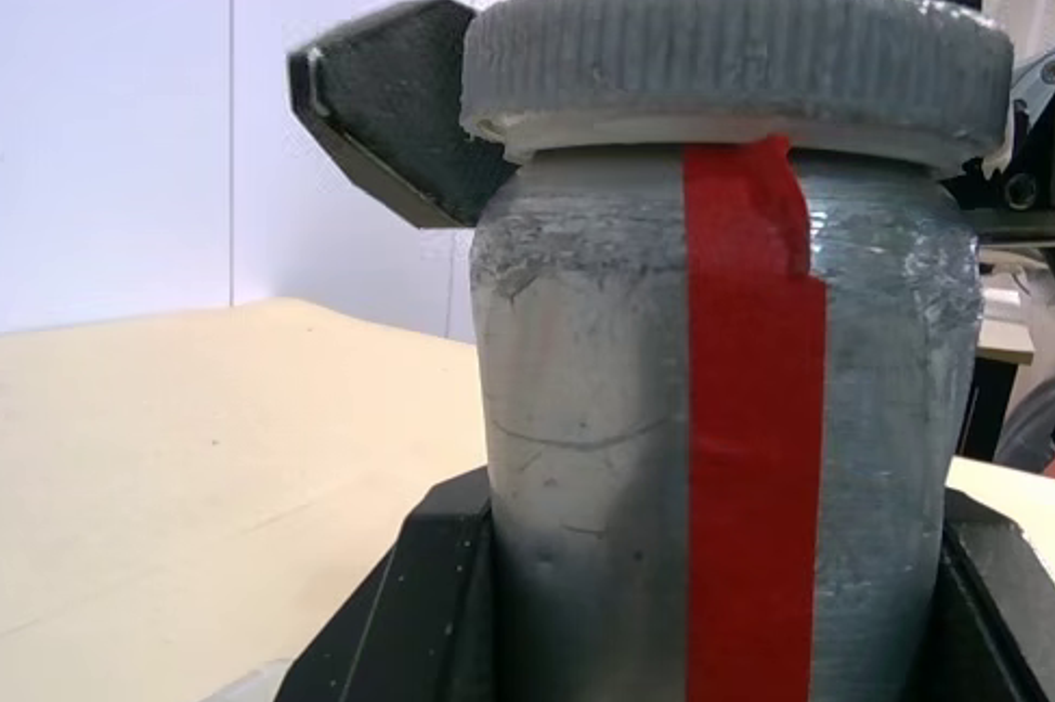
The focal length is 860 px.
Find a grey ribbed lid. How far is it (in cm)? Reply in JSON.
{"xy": [702, 57], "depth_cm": 6.0}
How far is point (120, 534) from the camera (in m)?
0.366
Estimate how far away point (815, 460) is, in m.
0.062
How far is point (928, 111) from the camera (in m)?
0.064
